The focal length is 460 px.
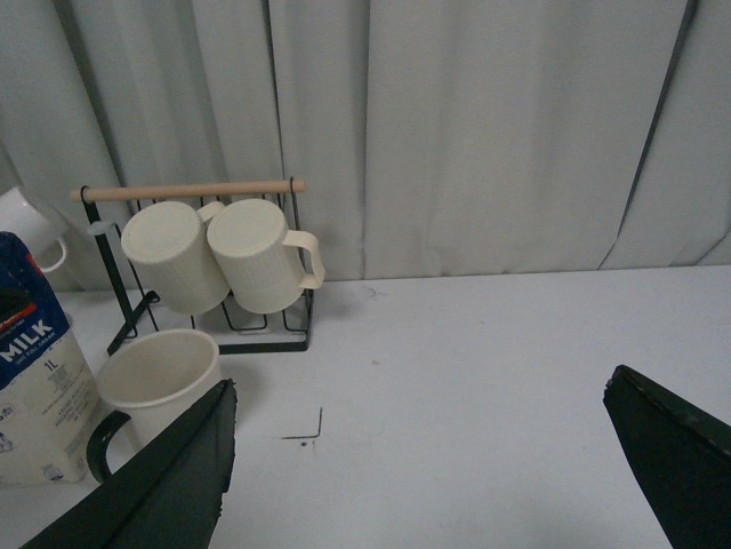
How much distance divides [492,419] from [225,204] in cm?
35.9

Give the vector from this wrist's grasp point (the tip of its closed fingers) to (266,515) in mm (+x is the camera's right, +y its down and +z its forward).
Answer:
(-85, 161, 252)

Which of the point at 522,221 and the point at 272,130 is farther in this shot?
the point at 522,221

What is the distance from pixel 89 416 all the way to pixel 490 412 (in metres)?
0.36

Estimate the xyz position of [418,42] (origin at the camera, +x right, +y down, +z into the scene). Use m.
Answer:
(0.053, -0.240, 0.458)

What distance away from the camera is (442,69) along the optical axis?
0.48 metres

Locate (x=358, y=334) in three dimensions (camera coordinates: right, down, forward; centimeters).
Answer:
(-1.0, 6.5, 54.5)

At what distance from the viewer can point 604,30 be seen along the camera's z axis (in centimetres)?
45.9

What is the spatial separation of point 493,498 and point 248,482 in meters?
0.20

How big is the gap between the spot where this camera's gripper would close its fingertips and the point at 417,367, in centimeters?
40.3

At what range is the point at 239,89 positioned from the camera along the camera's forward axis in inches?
18.59

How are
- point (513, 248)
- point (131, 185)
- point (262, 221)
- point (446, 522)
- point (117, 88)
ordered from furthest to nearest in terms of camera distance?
point (513, 248) > point (131, 185) > point (117, 88) > point (262, 221) > point (446, 522)

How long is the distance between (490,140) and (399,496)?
390 millimetres

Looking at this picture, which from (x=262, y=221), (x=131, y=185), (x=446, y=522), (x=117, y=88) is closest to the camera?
(x=446, y=522)

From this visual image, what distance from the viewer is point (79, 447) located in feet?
1.25

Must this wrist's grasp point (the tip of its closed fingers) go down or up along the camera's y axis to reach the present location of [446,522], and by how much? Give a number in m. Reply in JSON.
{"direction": "down", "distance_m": 0.162}

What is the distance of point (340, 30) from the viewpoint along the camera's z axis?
45.4cm

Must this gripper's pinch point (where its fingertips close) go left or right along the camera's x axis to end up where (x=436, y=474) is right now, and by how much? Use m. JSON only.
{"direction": "right", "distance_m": 0.052}

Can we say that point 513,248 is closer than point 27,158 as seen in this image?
No

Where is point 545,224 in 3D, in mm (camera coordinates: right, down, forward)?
(236, -73, 597)

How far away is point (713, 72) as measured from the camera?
477mm

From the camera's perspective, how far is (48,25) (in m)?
0.44

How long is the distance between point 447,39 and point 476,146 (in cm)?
12.2

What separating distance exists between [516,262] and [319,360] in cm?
32.0

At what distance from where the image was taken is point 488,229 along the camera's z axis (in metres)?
0.60

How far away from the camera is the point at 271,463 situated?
15.46 inches

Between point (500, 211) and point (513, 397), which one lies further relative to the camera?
point (500, 211)
